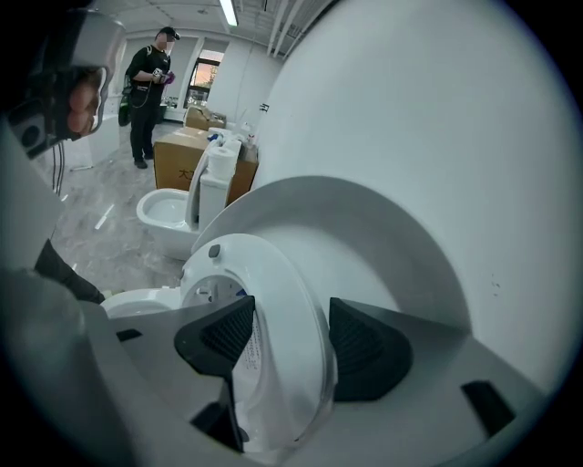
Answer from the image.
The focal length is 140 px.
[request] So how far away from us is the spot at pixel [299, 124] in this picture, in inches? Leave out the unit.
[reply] 15.2
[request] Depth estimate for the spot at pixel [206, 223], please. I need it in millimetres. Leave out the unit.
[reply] 645
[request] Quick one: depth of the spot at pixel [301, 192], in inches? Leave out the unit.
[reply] 4.8
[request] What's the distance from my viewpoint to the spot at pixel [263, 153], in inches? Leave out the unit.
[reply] 35.9
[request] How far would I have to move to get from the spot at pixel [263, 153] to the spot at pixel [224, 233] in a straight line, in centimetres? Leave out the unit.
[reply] 92.4
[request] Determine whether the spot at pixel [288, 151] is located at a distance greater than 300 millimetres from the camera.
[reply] yes
